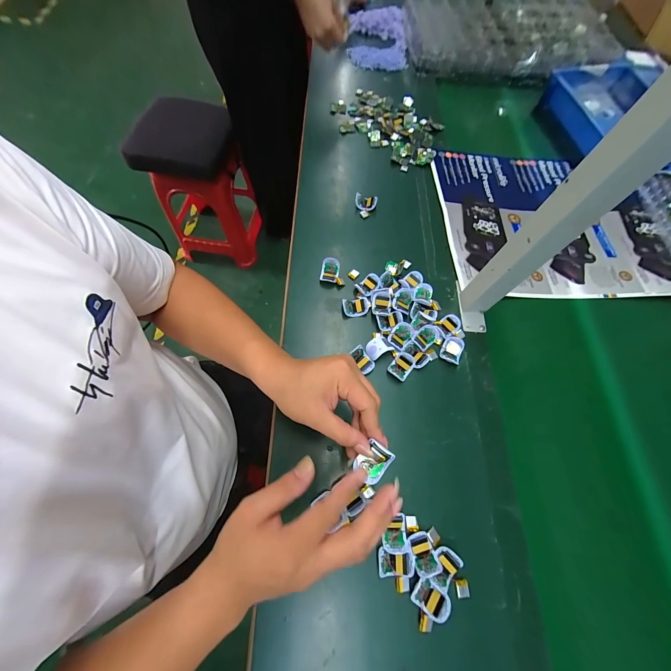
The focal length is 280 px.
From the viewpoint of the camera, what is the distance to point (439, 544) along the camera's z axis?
353mm

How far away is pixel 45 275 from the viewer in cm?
18.9

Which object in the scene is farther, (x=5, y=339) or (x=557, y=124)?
(x=557, y=124)

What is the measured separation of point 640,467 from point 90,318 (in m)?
0.808

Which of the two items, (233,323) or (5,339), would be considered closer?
(5,339)

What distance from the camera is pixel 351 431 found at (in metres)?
0.279

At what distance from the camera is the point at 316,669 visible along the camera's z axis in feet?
1.014

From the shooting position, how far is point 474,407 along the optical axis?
42.1 centimetres

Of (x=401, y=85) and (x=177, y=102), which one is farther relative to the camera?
(x=177, y=102)

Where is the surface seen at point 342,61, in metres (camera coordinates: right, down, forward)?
(0.018, -0.758, 0.783)

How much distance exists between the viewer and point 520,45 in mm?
714

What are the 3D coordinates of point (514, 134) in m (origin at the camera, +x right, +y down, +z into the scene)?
(0.507, -0.570, 0.801)

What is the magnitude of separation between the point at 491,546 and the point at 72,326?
492 millimetres

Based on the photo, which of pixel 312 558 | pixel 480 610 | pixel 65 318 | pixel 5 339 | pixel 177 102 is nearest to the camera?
pixel 5 339

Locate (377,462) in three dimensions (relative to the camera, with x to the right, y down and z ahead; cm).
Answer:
(4.3, 12.9, 28.8)

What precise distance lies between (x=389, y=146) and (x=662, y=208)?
58.4 centimetres

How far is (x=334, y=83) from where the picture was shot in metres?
0.795

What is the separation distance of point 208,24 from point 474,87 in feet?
2.519

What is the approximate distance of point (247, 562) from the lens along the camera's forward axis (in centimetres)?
22.4

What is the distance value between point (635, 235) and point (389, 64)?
2.359 feet

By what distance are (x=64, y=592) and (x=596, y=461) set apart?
753mm

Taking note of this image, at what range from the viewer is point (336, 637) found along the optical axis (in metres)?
0.323

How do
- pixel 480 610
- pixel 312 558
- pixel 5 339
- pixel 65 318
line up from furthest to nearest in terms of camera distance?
1. pixel 480 610
2. pixel 312 558
3. pixel 65 318
4. pixel 5 339
